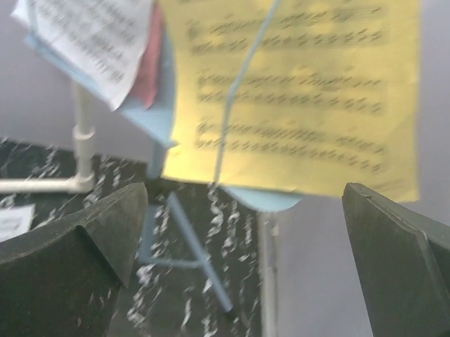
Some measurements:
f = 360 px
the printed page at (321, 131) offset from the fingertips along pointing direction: 3.5 inches
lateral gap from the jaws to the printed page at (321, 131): 2.2 inches right
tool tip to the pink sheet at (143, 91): 9.6 inches
